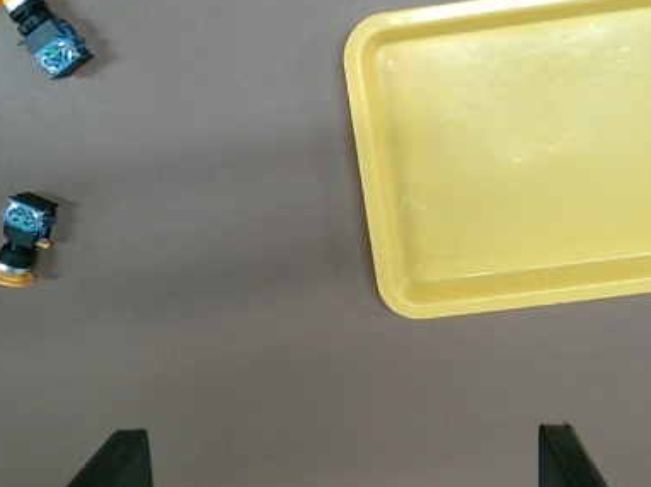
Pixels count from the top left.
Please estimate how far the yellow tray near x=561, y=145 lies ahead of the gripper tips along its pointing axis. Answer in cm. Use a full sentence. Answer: Along where the gripper points, the separation between its tips and the yellow tray near x=561, y=145 is 41.4 cm.
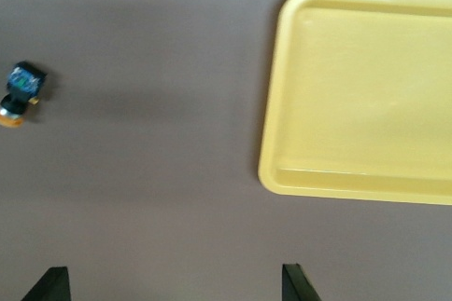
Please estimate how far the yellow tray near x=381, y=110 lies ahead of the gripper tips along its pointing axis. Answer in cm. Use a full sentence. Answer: Along where the gripper points, the separation between its tips and the yellow tray near x=381, y=110 is 30.9 cm.
